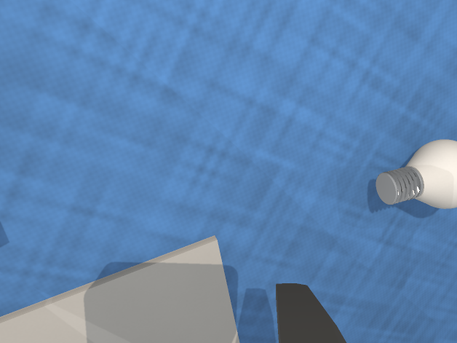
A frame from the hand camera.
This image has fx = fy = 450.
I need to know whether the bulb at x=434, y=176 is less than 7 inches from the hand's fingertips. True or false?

true

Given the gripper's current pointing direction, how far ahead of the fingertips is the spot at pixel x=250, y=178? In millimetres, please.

Close to 57 millimetres.

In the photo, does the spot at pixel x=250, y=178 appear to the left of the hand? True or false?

false

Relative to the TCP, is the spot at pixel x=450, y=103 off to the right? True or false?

true

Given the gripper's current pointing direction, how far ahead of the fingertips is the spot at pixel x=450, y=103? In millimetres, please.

Roughly 95 millimetres ahead of the tips.

